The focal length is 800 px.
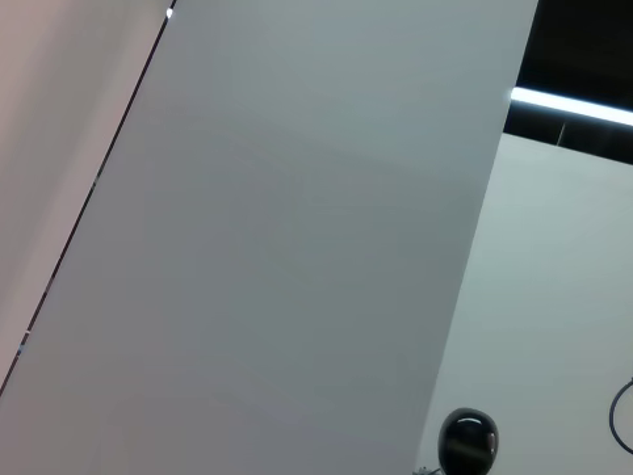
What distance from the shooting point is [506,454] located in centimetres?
283.8

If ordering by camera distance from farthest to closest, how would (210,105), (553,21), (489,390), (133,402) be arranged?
1. (553,21)
2. (489,390)
3. (210,105)
4. (133,402)

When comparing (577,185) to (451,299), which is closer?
(451,299)

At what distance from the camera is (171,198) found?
32.67 inches

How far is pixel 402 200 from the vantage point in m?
0.83

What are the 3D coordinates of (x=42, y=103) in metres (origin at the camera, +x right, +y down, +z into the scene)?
(-0.245, -0.121, 0.718)

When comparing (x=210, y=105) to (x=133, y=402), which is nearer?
(x=133, y=402)

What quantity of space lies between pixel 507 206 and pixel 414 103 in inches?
93.91

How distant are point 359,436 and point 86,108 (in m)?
0.42

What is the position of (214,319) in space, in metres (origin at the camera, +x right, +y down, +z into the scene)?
(-0.100, 0.081, 0.787)

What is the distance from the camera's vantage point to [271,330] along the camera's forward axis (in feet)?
2.57

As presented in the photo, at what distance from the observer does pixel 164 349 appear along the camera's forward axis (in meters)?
0.78

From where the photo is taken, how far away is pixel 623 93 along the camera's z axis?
4.28 m

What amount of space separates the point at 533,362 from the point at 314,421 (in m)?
2.35

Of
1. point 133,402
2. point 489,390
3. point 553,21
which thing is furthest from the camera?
point 553,21

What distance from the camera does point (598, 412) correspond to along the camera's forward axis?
2.91m

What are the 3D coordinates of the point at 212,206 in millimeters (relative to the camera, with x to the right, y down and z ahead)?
(-108, -32, 827)

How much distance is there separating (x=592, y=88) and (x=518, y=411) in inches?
84.25

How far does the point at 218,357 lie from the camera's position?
774 millimetres

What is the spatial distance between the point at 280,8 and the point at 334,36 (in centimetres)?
7.1

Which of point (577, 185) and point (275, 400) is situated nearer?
point (275, 400)

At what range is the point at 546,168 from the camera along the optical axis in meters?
3.24

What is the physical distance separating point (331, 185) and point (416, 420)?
25.4 centimetres
